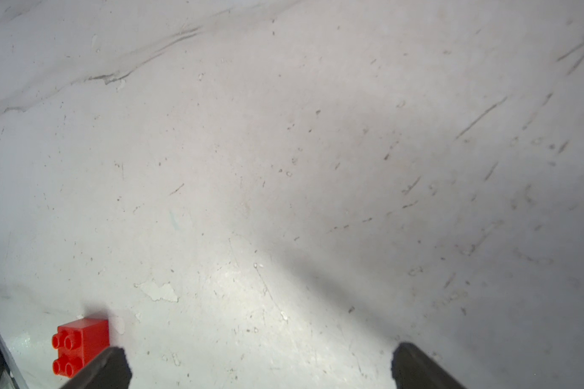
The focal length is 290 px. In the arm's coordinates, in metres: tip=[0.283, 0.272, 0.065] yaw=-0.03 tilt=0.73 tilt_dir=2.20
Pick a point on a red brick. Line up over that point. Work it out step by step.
Red brick: at (80, 345)
Spot straight below the gripper: (306, 319)
Offset right in the picture ≈ -0.154 m
Offset up in the picture ≈ -0.035 m
Picture right, in the arm's axes = (cos(yaw), sin(yaw)) = (cos(-0.03), sin(-0.03)) = (1.000, -0.030)
Picture up, in the arm's axes = (-sin(yaw), cos(yaw)) = (0.030, 1.000)
Move = offset right · picture right + offset up · picture up = -0.154 · (1.000, -0.030) + (-0.035) · (0.030, 1.000) = (-0.155, -0.030) m
Target = tip + move = (0.283, 0.272) + (-0.155, -0.030) = (0.128, 0.242) m
Distance to move = √((-0.155)² + (-0.030)²) = 0.158 m
Lined up before the move (within 0.02 m)? 0.158 ≥ 0.02, so no
